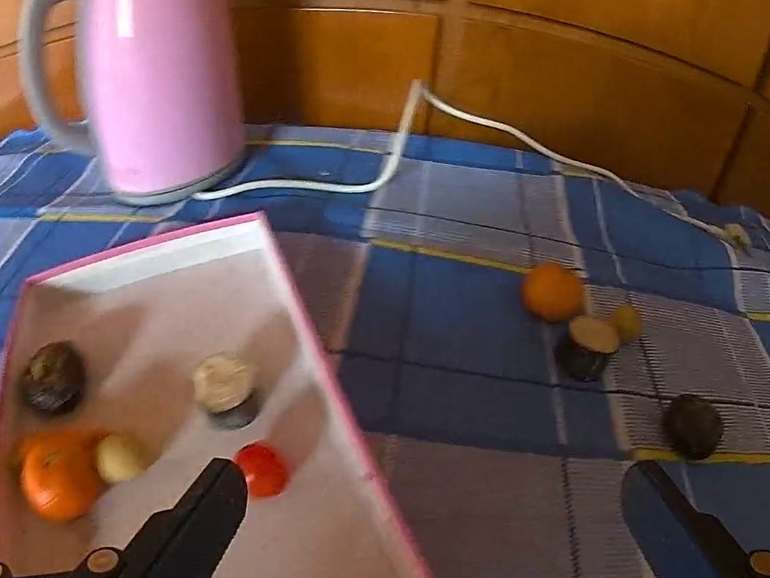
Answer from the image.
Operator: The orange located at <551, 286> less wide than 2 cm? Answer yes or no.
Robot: no
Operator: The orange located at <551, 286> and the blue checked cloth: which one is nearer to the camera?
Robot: The blue checked cloth is the nearer one.
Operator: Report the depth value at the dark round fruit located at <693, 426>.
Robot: Around 23.4 cm.
